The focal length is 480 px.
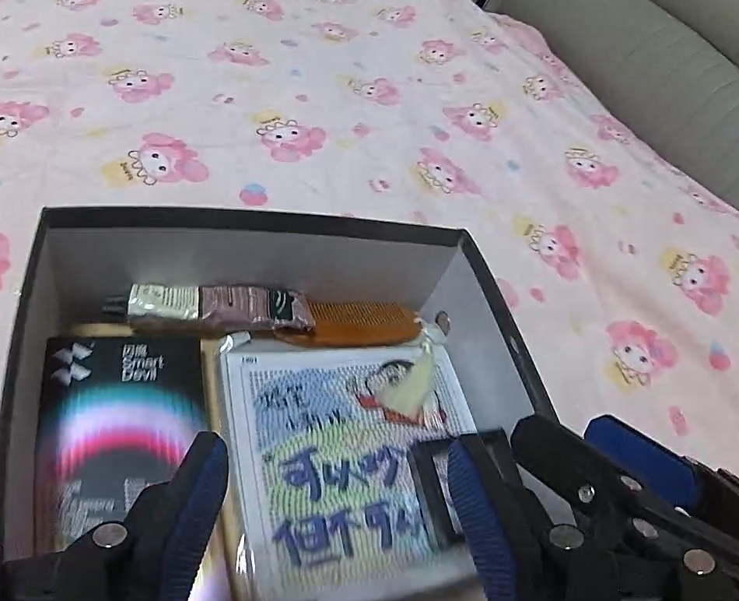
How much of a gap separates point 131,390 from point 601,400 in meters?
0.385

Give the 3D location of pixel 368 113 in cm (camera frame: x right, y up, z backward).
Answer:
(0.1, 23.7, -57.3)

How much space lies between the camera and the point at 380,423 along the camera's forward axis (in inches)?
11.28

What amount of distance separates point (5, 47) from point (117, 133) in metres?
0.302

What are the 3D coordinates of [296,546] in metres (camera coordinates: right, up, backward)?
(-0.037, -0.129, -0.225)

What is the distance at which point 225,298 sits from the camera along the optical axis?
30.0cm

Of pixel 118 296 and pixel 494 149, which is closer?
pixel 118 296

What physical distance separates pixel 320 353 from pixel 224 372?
0.209 ft

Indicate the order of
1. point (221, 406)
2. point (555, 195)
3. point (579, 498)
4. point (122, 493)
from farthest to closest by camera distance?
1. point (555, 195)
2. point (221, 406)
3. point (122, 493)
4. point (579, 498)

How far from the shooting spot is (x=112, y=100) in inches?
17.06

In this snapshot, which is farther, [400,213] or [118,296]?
[400,213]

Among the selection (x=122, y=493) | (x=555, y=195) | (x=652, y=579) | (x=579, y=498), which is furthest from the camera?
(x=555, y=195)

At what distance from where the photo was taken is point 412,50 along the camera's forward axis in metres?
0.727

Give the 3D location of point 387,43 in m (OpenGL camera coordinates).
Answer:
(0.038, 0.440, -0.735)

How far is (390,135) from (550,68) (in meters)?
0.466

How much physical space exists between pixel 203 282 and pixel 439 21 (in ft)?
2.444

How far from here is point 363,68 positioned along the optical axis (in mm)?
658

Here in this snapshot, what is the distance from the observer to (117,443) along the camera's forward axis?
0.719 feet

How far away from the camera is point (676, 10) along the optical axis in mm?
726

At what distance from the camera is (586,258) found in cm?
50.8

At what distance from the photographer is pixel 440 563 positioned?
0.242 m

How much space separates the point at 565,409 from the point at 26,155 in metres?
0.539
